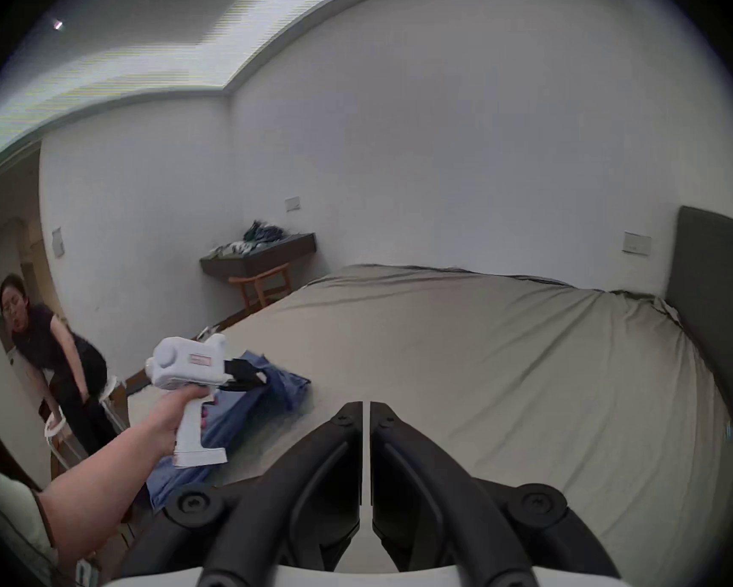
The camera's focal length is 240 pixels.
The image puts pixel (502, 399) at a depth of 457 mm.
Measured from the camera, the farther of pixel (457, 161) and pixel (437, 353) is pixel (457, 161).
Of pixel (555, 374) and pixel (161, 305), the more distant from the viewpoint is pixel (161, 305).
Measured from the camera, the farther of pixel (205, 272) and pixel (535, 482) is pixel (205, 272).
